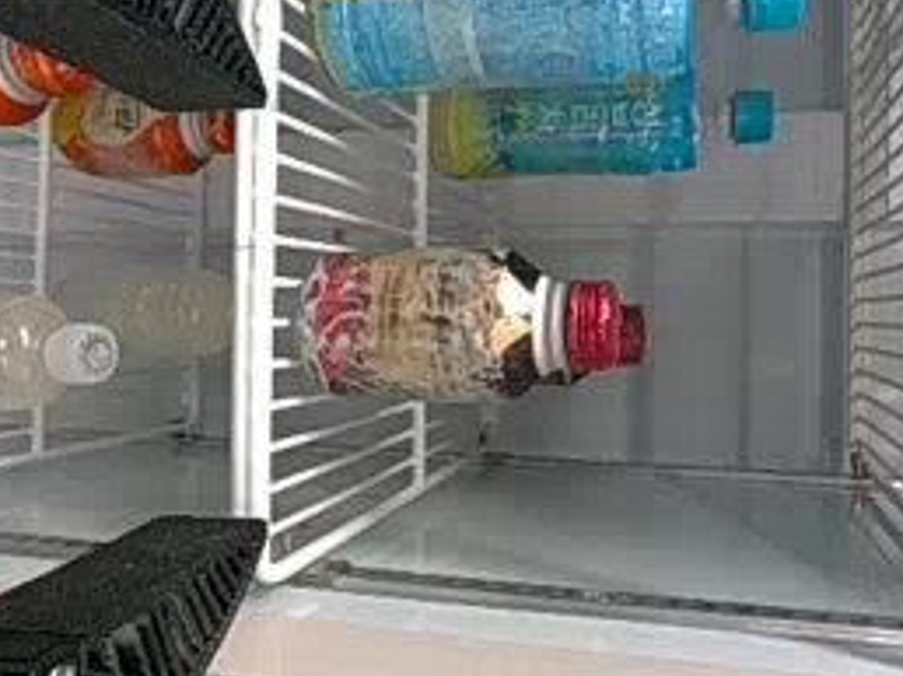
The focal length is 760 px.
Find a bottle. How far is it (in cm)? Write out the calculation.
Location: (442, 323)
Edges: (470, 250), (470, 401)
Apparent span = 401 - 250 = 151 px
True span: about 6.2 cm
Depth = focal length * true span / apparent span = 760 * 6.2 / 151 = 31.2 cm
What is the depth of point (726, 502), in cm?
49.1
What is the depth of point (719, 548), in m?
0.387
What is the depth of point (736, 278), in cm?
60.5
